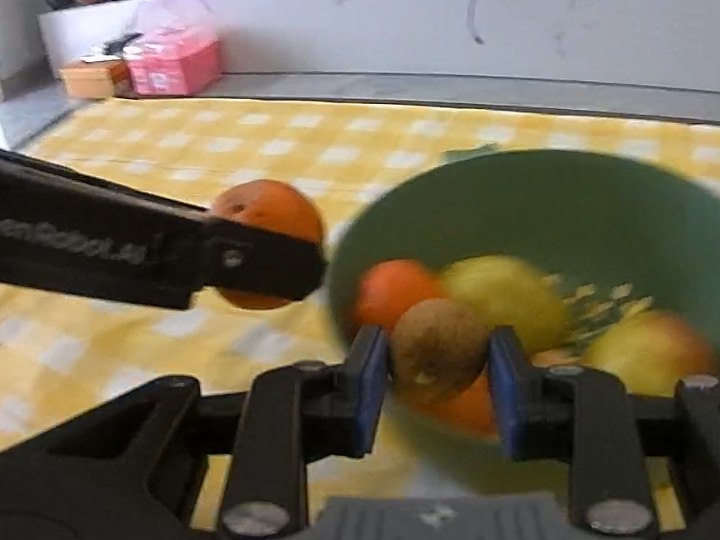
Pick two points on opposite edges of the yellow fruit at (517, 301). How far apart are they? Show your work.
True size ≈ 6.1 cm
Opposite edges: (454, 264), (569, 331)
Size in pixels = √((569 - 454)² + (331 - 264)²) = 133 px
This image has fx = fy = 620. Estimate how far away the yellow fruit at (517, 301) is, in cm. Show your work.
Distance = focal length · true size / size in pixels = 620 · 6.1 / 133 = 28.4 cm
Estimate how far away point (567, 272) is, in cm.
33.6
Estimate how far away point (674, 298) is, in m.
0.300
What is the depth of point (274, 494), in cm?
6.3
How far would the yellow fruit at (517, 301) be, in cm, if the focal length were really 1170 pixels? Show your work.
Distance = focal length · true size / size in pixels = 1170 · 6.1 / 133 = 53.7 cm
